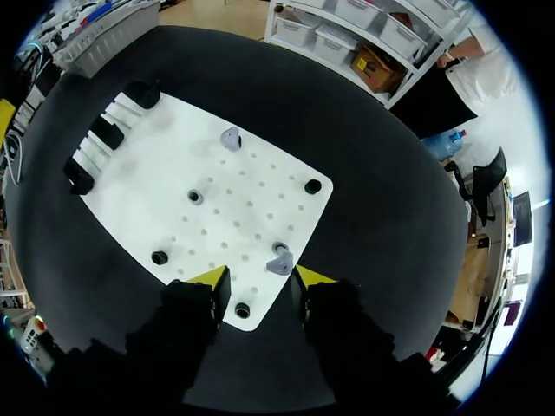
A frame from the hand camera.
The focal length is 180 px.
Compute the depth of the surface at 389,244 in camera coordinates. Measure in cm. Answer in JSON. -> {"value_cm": 16.8}
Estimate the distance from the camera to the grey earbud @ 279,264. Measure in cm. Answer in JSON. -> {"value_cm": 11.2}
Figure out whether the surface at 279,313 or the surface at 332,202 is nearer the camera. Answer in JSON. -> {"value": "surface at 279,313"}
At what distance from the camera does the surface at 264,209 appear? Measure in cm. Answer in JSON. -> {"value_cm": 15.3}
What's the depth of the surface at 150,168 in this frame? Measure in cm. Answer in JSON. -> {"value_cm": 14.6}
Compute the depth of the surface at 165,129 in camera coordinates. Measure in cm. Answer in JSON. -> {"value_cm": 15.6}
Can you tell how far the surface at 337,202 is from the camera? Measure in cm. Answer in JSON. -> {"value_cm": 16.8}
